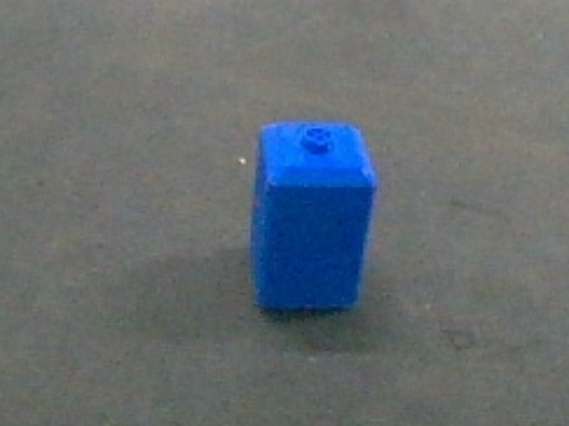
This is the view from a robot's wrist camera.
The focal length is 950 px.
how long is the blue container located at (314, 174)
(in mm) 84
